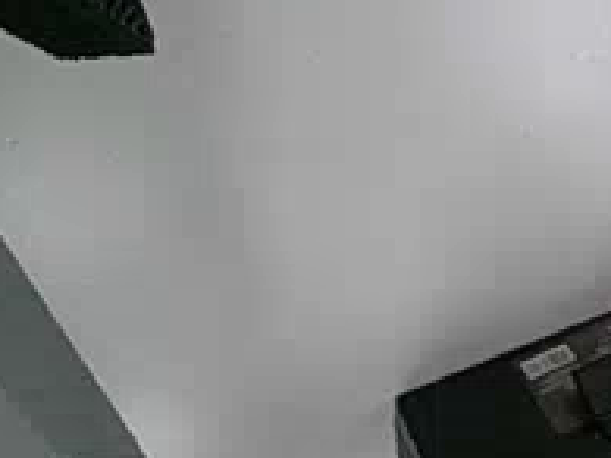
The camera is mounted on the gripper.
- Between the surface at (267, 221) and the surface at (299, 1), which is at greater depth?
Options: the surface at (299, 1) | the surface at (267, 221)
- the surface at (267, 221)
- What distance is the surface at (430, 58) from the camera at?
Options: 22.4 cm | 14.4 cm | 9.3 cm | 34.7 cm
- 34.7 cm
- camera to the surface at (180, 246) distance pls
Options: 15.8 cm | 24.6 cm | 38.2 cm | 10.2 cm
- 38.2 cm
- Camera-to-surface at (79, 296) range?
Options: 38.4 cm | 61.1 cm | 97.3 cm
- 38.4 cm
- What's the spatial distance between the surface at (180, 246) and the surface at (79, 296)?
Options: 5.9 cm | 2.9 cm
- 5.9 cm
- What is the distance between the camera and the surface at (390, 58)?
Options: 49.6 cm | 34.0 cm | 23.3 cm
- 34.0 cm
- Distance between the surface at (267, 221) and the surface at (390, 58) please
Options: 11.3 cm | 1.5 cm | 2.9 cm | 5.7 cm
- 11.3 cm
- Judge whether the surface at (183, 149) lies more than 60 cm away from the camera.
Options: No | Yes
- No
